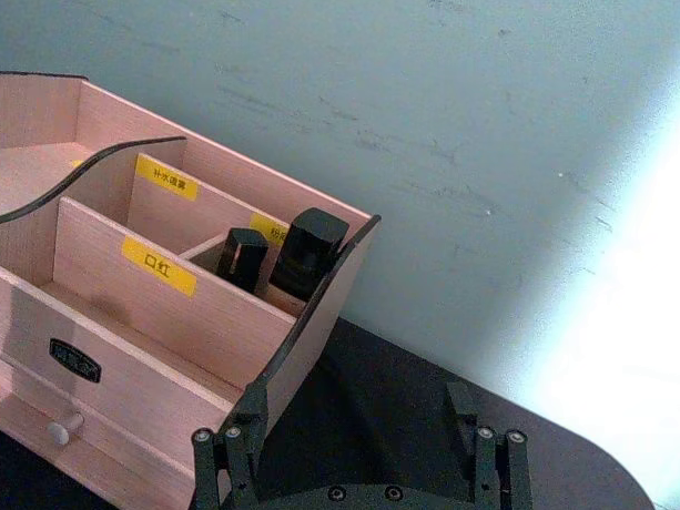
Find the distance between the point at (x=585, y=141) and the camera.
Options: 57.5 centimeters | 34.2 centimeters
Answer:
34.2 centimeters
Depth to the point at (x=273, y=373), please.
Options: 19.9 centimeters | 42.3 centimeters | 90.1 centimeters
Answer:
19.9 centimeters
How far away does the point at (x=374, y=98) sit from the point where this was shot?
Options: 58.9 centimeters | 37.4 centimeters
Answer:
37.4 centimeters
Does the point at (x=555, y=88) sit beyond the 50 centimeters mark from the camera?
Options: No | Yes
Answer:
No
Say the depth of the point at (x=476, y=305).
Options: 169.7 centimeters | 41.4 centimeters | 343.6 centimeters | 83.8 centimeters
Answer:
41.4 centimeters
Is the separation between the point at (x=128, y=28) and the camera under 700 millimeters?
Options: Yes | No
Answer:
Yes
